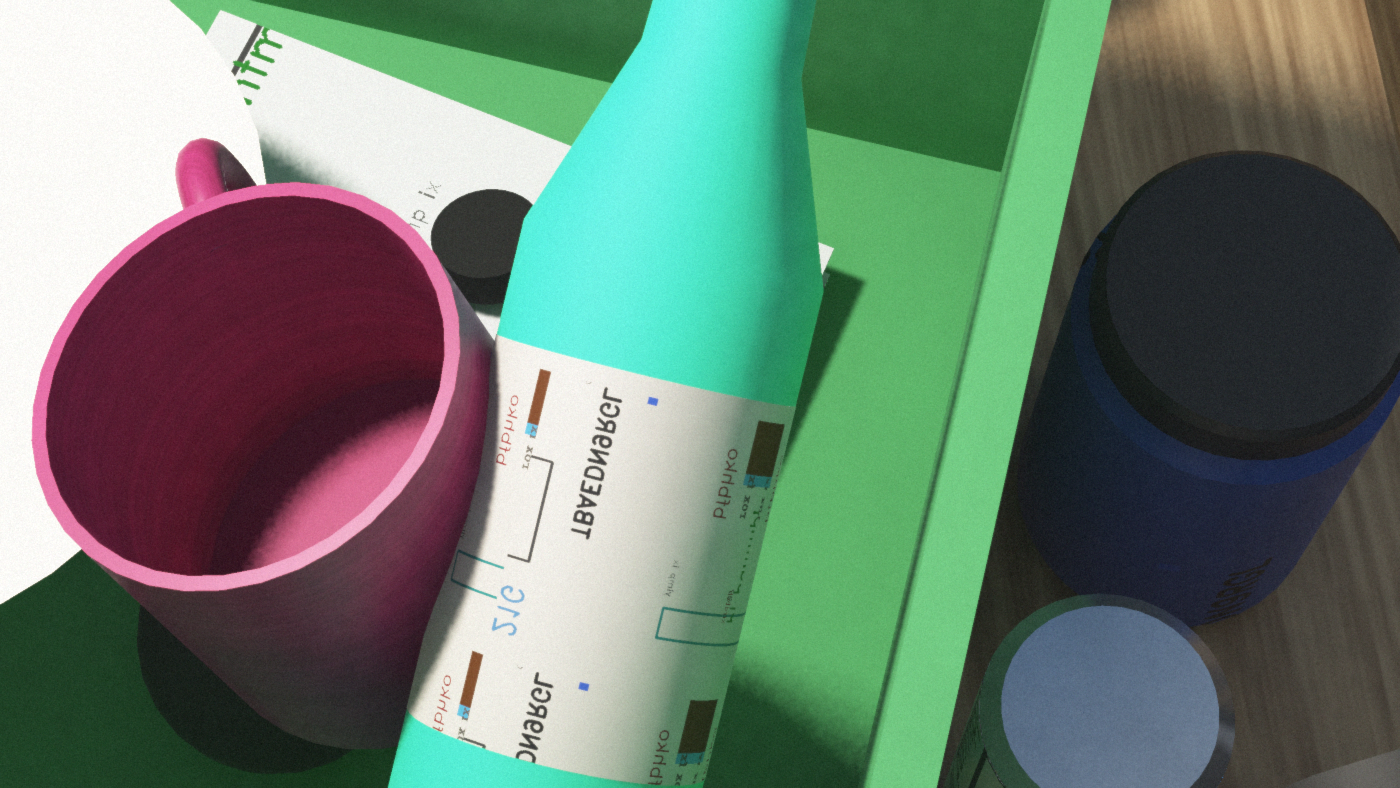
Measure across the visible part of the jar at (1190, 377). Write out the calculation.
Real size: about 7.4 cm
Opposite edges: (1058, 334), (1374, 438)
Size in pixels = sqrt((1374 - 1058)^2 + (438 - 334)^2) = 333 px
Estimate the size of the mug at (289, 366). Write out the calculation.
Real size: about 9.4 cm
Opposite edges: (186, 646), (354, 193)
Size in pixels = sqrt((354 - 186)^2 + (646 - 193)^2) = 483 px
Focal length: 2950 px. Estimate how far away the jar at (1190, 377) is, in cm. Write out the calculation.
Distance = focal length * real size / size in pixels = 2950 * 7.4 / 333 = 65.6 cm
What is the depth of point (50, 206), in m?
0.679
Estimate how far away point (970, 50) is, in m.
0.745
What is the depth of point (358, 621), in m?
0.560
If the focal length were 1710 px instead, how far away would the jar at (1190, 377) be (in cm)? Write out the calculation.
Distance = focal length * real size / size in pixels = 1710 * 7.4 / 333 = 38.0 cm
